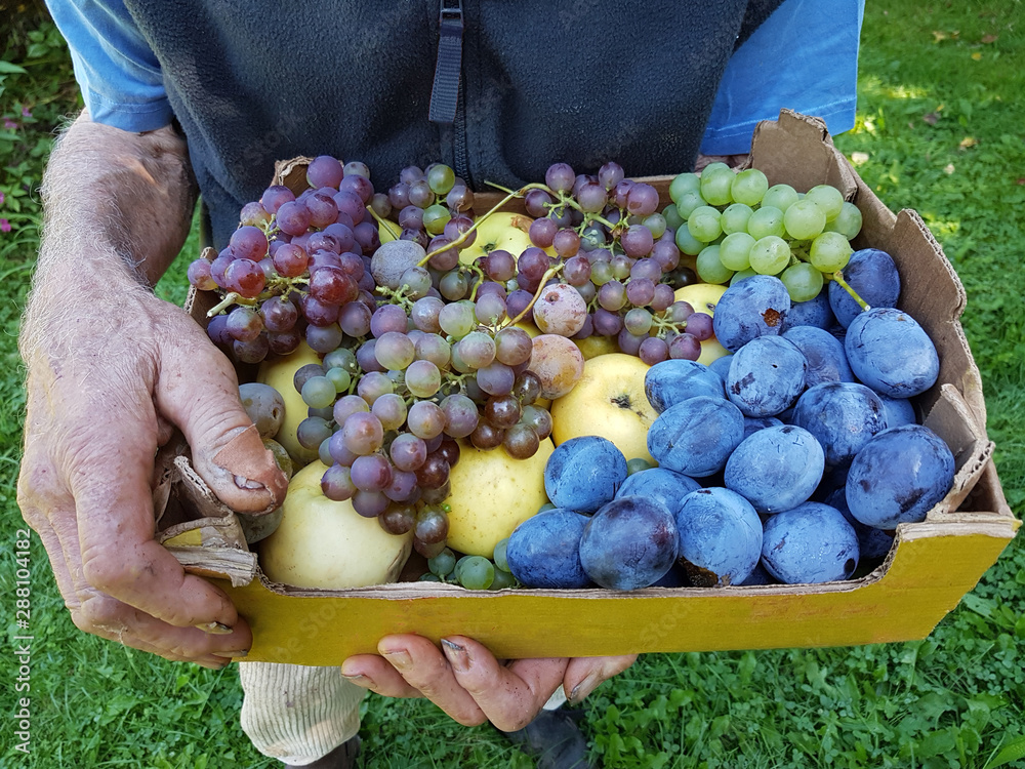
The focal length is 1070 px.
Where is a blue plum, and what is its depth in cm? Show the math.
Location: (899, 477)
Edges: (851, 514), (943, 442)
Size in pixels = √((943 − 851)² + (514 − 442)²) = 117 px
Actual size ≈ 5.1 cm
Distance = focal length × actual size / size in pixels = 1070 × 5.1 / 117 = 46.6 cm
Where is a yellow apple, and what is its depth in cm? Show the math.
Location: (329, 541)
Edges: (280, 524), (402, 566)
Size in pixels = √((402 − 280)² + (566 − 524)²) = 129 px
Actual size ≈ 6.3 cm
Distance = focal length × actual size / size in pixels = 1070 × 6.3 / 129 = 52.3 cm
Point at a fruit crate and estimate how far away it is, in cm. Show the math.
Location: (727, 609)
Edges: (247, 658), (979, 406)
Size in pixels = √((979 − 247)² + (658 − 406)²) = 774 px
Actual size ≈ 35.1 cm
Distance = focal length × actual size / size in pixels = 1070 × 35.1 / 774 = 48.5 cm
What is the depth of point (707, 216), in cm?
60.4
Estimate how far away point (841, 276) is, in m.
0.565
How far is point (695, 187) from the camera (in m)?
0.629
